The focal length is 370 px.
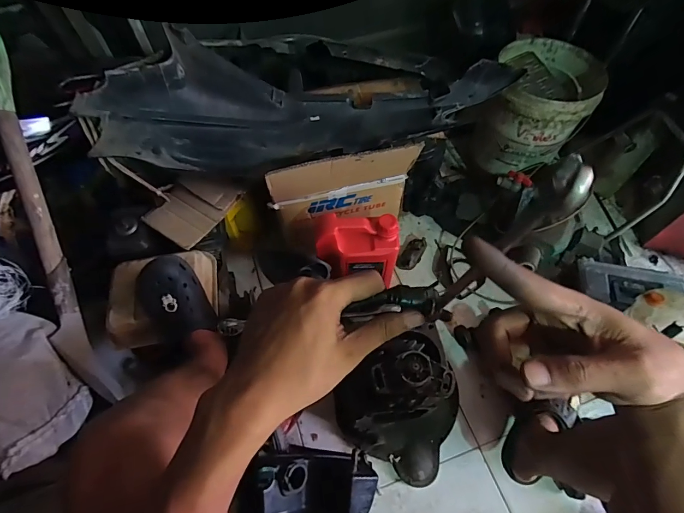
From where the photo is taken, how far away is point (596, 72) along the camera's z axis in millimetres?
1157

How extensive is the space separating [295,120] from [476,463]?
950 mm

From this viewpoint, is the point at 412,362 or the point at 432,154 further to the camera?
the point at 432,154

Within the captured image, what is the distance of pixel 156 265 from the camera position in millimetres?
695

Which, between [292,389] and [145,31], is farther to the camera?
[145,31]

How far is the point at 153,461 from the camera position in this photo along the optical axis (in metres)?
0.27

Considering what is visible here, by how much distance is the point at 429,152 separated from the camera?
1.27 metres

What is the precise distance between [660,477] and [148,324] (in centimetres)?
80.9

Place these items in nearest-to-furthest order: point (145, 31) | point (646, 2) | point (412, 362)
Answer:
point (412, 362), point (145, 31), point (646, 2)

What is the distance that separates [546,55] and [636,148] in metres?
0.42

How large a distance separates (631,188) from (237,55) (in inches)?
55.71

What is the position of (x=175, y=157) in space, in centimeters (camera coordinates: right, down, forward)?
(-35.0, -20.8, 78.4)

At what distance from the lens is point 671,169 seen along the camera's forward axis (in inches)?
40.78

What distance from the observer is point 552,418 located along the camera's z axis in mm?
778

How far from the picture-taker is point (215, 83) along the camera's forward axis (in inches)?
32.78

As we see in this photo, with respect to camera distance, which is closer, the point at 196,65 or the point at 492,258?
the point at 492,258

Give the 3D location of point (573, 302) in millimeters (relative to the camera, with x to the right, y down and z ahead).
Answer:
(143, 28, 230)

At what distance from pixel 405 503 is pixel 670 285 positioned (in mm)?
911

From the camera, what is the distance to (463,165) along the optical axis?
55.92 inches

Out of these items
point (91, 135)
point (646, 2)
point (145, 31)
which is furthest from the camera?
point (646, 2)

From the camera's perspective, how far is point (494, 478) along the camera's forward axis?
2.938 ft

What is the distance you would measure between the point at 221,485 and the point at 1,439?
55.5 cm

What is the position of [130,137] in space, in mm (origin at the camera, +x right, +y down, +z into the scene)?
(-428, -241, 755)
